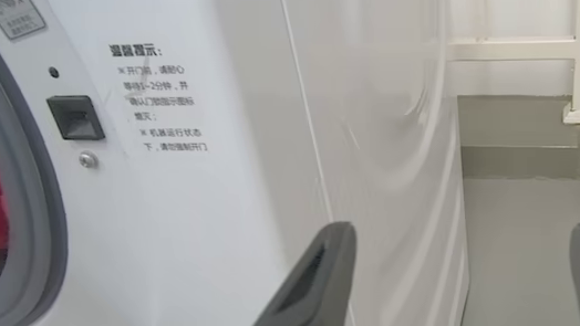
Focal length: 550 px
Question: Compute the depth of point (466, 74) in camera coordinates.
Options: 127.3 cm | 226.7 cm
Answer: 127.3 cm

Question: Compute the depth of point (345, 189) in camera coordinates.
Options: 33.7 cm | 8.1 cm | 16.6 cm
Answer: 33.7 cm

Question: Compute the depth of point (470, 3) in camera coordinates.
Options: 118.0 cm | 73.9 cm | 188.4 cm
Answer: 118.0 cm

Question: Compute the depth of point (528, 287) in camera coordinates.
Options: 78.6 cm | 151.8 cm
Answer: 78.6 cm

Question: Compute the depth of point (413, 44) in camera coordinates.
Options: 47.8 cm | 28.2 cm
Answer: 47.8 cm

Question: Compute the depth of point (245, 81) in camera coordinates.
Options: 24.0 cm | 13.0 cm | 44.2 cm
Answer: 24.0 cm

